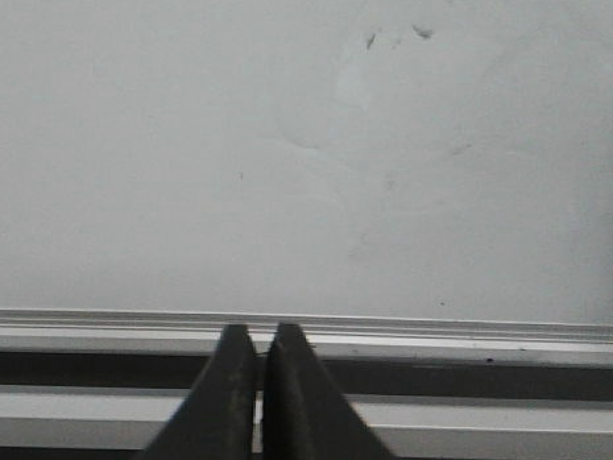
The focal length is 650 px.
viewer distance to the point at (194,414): 3 inches.
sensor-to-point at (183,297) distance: 11 inches.
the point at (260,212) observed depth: 10 inches.
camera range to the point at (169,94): 9 inches.
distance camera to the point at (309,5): 8 inches.
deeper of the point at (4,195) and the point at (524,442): The point at (524,442).
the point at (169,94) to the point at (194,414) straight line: 6 inches.
